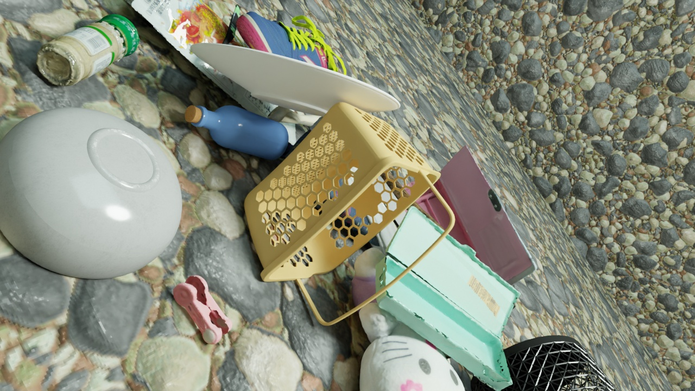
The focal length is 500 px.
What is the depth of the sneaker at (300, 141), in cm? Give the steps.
Opposite edges: (313, 123), (365, 249)
Actual size across the line of sight ≈ 18.1 cm
Size in the image = √((365 − 313)² + (249 − 123)²) = 136 px
Depth = focal length × actual size / size in the image = 500 × 18.1 / 136 = 66.5 cm
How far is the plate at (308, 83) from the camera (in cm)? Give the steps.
Opposite edges: (191, 49), (399, 107)
Actual size across the line of sight ≈ 23.6 cm
Size in the image = √((399 − 191)² + (107 − 49)²) = 216 px
Depth = focal length × actual size / size in the image = 500 × 23.6 / 216 = 54.6 cm
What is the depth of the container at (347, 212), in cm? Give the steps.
Opposite edges: (400, 135), (261, 280)
Actual size across the line of sight ≈ 20.7 cm
Size in the image = √((400 − 261)² + (280 − 135)²) = 201 px
Depth = focal length × actual size / size in the image = 500 × 20.7 / 201 = 51.5 cm
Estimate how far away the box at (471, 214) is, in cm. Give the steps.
Opposite edges: (441, 172), (535, 267)
Actual size across the line of sight ≈ 21.9 cm
Size in the image = √((535 − 441)² + (267 − 172)²) = 134 px
Depth = focal length × actual size / size in the image = 500 × 21.9 / 134 = 81.7 cm
